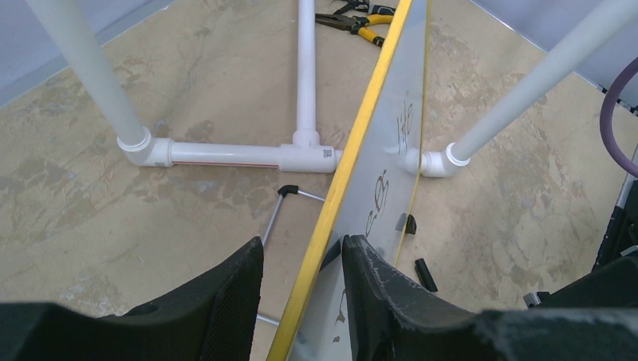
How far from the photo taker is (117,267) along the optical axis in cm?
36.1

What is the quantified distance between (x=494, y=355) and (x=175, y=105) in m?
0.471

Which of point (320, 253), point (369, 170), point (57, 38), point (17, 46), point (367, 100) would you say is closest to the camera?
point (320, 253)

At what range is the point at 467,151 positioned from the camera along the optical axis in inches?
15.89

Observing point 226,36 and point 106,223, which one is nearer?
point 106,223

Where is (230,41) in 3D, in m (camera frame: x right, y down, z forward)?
(-0.128, -0.202, 0.500)

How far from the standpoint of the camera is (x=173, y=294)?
8.6 centimetres

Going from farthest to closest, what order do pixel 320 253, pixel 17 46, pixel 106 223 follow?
pixel 17 46
pixel 106 223
pixel 320 253

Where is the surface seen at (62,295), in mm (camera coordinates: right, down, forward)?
(-256, 115, 344)

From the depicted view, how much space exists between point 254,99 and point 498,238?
1.233 ft

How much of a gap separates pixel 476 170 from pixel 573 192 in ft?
0.520

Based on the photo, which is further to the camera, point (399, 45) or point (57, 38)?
point (57, 38)

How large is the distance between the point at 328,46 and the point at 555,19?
433 mm

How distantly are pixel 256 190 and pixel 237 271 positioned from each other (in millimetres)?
319

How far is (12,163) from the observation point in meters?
0.385

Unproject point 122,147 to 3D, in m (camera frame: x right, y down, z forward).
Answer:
(-0.207, -0.035, 0.364)

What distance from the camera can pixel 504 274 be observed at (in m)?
0.427

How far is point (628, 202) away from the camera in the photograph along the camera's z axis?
1.630ft

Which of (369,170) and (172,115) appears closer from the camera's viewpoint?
(369,170)

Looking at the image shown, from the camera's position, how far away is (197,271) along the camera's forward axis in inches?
14.66

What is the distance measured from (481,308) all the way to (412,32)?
1.148ft

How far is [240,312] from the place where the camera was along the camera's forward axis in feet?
0.360

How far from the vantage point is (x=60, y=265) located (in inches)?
13.92
